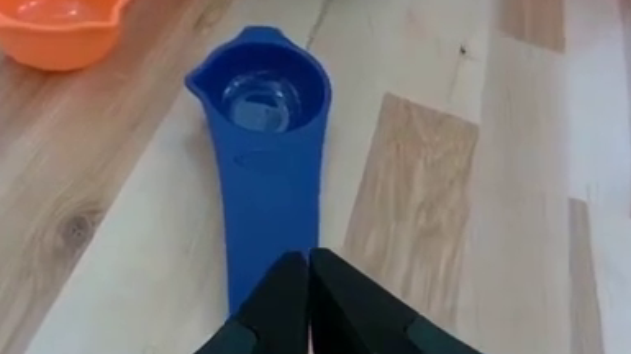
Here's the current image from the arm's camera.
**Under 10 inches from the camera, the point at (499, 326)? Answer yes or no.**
Yes

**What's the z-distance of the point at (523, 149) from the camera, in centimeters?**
25.6 centimeters

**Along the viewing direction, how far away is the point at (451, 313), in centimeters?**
19.9 centimeters

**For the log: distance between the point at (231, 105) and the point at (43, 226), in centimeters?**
8.9 centimeters

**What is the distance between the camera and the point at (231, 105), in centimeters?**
22.3 centimeters

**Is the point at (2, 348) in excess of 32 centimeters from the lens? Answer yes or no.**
No

